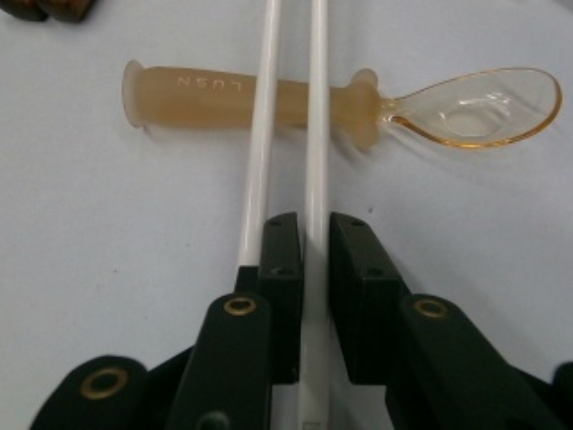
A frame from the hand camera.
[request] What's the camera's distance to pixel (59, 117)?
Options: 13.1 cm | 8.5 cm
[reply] 13.1 cm
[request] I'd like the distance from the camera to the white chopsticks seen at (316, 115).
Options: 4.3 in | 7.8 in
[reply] 4.3 in
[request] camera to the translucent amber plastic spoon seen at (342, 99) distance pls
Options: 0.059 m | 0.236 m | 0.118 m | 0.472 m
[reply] 0.118 m
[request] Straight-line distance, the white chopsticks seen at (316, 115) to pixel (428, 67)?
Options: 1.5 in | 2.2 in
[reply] 2.2 in
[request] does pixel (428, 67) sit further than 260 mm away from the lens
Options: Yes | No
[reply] No
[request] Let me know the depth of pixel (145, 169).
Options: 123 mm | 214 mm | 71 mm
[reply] 123 mm
